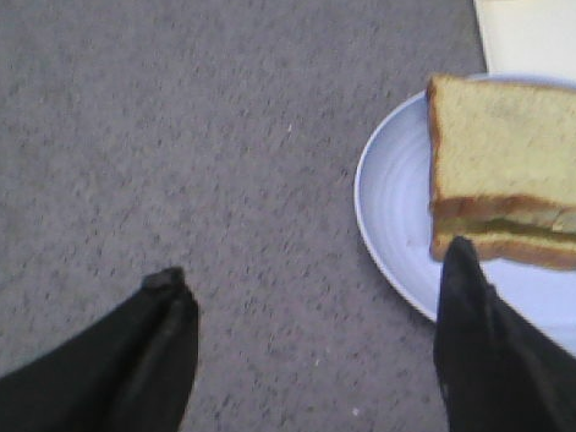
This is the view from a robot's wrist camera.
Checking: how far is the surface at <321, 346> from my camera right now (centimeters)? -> The surface at <321, 346> sits about 34.7 cm away.
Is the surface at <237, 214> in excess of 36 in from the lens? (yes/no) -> No
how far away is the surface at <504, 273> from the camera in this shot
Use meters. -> 0.360 m from the camera.
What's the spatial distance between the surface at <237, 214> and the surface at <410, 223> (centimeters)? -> Approximately 11.6 cm.
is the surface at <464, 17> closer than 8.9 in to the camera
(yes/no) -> No
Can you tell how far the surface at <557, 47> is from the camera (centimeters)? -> Somewhere near 47.5 cm.
